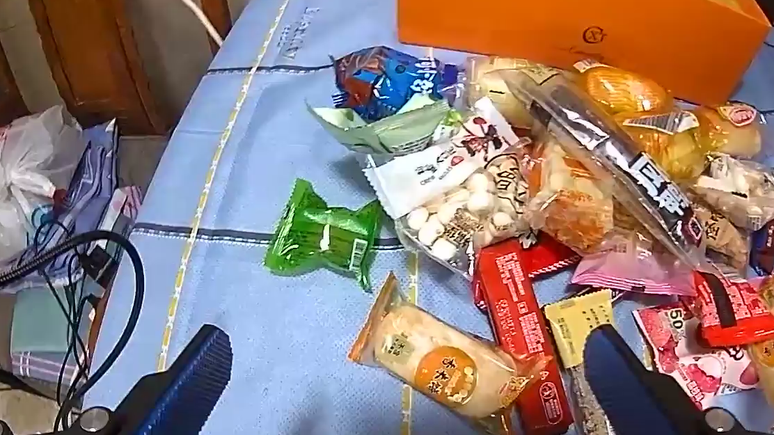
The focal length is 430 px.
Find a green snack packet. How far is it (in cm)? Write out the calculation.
Location: (312, 233)
Edges: (278, 224), (374, 242)
Size in pixels = √((374 - 278)² + (242 - 224)²) = 98 px
True size ≈ 6.1 cm
Distance from the camera = focal length × true size / size in pixels = 430 × 6.1 / 98 = 26.8 cm
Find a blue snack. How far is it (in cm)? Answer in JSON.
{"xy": [378, 79], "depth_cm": 28.5}
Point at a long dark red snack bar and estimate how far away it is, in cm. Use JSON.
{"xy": [502, 274], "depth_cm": 23.2}
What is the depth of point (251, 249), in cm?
27.6
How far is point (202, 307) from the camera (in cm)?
25.5
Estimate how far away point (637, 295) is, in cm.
25.7
